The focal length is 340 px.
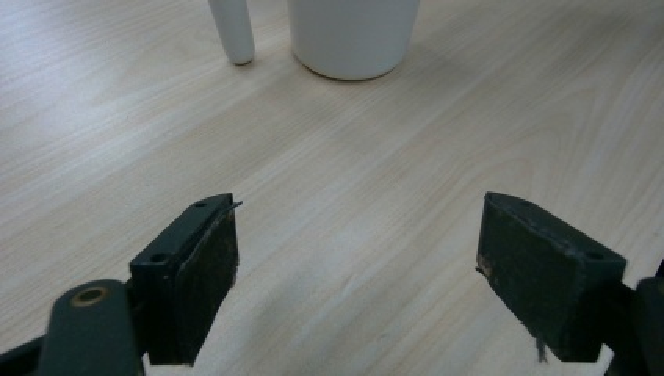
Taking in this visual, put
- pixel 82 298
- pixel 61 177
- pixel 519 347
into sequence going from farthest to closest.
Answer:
pixel 61 177 → pixel 519 347 → pixel 82 298

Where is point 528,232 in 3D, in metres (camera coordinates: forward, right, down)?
(0.075, 0.044, 0.010)

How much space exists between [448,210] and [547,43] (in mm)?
158

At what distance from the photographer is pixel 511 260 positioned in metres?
0.082

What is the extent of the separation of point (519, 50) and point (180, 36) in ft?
0.709

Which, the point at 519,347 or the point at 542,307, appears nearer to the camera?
the point at 542,307

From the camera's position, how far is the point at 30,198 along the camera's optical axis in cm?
14.5

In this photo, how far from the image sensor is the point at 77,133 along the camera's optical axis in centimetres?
16.6

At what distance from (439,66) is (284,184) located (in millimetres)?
123

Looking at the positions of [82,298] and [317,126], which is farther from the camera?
[317,126]

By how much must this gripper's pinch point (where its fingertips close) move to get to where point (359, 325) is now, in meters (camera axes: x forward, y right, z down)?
(0.006, 0.000, 0.041)

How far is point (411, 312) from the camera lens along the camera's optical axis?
0.402 feet

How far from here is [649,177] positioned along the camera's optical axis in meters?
0.160

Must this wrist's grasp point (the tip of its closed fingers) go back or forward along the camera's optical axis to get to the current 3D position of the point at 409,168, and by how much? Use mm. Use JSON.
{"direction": "forward", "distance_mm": 46}

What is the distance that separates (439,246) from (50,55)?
243 millimetres

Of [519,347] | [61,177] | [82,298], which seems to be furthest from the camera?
[61,177]

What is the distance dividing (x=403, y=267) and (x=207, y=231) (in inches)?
3.18

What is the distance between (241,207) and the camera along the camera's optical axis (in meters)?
0.145

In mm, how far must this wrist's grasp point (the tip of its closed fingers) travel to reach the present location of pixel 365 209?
33

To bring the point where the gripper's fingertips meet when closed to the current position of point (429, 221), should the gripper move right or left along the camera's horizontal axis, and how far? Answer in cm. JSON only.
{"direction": "right", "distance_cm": 3.2}

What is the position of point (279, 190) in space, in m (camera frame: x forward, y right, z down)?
(0.151, -0.023, 0.001)

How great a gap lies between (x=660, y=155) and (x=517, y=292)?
0.153 metres

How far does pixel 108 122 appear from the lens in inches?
6.74

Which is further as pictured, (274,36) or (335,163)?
(274,36)

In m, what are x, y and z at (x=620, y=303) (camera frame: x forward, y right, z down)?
(0.064, 0.055, 0.022)

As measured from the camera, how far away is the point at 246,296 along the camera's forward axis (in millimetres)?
124

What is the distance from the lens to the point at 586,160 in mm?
165
